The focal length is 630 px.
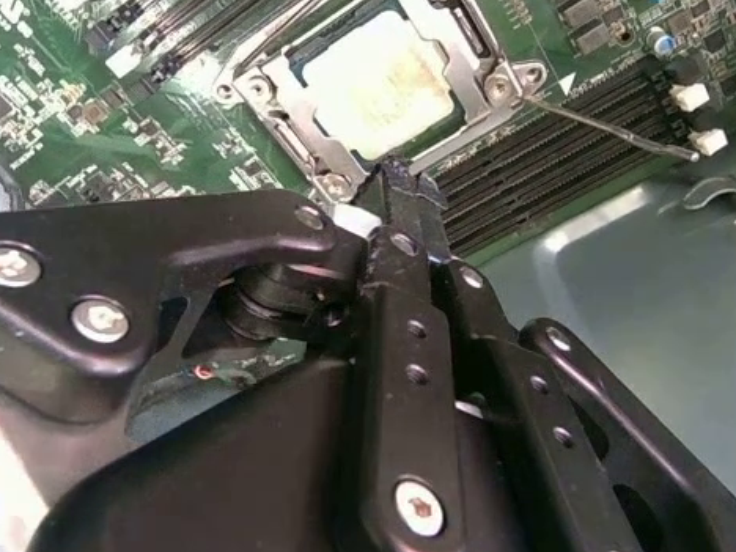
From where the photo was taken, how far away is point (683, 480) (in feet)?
0.313

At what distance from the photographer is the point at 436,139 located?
0.227m

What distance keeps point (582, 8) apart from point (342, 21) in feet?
0.255

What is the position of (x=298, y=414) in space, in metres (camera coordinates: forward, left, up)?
(0.076, 0.008, -0.017)

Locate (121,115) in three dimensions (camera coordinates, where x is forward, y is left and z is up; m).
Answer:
(0.223, 0.090, 0.059)

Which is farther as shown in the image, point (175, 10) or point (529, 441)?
point (175, 10)

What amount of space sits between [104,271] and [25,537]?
0.097 feet

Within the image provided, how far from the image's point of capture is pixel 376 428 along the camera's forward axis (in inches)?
2.78

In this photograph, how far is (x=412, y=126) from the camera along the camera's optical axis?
8.61 inches

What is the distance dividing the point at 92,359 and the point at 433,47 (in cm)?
17.0

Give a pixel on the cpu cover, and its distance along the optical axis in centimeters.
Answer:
[464,7], 20.1 centimeters

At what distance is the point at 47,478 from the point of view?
0.062m

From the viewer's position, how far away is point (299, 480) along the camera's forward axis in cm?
6.8

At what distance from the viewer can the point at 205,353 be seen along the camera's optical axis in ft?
0.327

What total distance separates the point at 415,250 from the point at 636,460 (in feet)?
0.172

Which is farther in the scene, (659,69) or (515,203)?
(515,203)

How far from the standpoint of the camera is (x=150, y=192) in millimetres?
242

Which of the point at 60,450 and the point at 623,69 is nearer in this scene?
the point at 60,450
